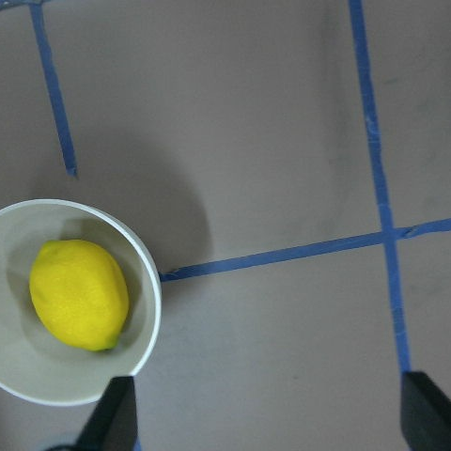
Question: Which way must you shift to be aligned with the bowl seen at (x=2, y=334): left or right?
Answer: left

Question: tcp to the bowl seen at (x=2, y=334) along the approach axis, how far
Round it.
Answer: approx. 0.17 meters

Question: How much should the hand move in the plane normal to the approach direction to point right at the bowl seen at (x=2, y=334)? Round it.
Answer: left 0.19 meters, then down 0.05 meters

